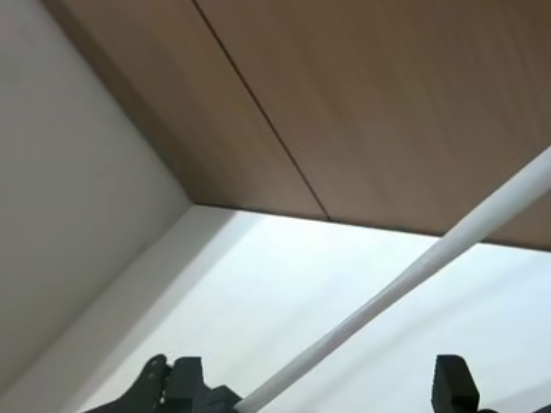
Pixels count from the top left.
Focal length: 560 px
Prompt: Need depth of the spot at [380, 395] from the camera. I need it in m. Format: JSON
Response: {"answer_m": 0.477}

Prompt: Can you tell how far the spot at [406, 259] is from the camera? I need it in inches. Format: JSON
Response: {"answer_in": 23.6}

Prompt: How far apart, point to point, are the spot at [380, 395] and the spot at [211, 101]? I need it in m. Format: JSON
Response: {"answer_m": 0.424}

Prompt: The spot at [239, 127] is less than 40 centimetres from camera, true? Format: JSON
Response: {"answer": false}

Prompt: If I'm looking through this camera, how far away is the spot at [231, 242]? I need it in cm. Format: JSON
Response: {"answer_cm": 83.6}

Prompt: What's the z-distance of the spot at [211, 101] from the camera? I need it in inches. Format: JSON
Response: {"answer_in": 28.5}

